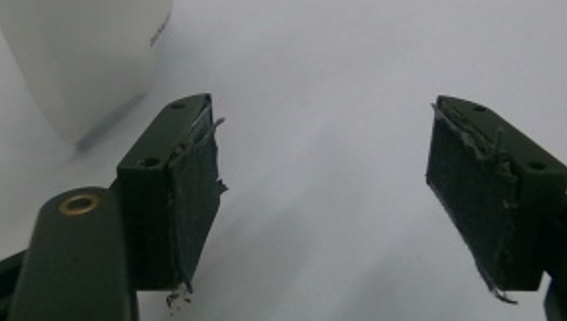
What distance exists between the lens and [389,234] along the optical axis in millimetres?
135

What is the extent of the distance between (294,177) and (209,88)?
0.046 meters

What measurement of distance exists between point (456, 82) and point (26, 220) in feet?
0.533

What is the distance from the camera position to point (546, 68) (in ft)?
0.636

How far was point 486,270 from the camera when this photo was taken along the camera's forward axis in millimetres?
85

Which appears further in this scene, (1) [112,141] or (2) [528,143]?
(1) [112,141]

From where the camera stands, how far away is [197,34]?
169mm

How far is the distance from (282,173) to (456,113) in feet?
0.200

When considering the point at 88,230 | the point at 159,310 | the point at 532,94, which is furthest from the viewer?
the point at 532,94

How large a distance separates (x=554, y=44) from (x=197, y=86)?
0.175 metres

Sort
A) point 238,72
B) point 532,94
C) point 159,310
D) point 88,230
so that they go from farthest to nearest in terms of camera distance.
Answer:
1. point 532,94
2. point 238,72
3. point 159,310
4. point 88,230

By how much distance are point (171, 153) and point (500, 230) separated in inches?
2.47

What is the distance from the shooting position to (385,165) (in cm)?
14.9

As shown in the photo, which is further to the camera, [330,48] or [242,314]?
[330,48]

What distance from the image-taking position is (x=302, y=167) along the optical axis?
0.143 metres

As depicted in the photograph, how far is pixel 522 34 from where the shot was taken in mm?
205

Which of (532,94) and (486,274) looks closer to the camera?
(486,274)

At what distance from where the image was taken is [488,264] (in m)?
0.084

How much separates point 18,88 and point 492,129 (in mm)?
143

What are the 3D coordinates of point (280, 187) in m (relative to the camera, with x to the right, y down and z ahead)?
(-0.001, 0.008, 0.138)

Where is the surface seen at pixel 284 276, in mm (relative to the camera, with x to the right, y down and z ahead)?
(0, 32, 122)

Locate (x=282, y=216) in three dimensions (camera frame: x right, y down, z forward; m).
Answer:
(0.000, 0.017, 0.132)

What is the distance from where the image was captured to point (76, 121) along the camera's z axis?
12.9cm
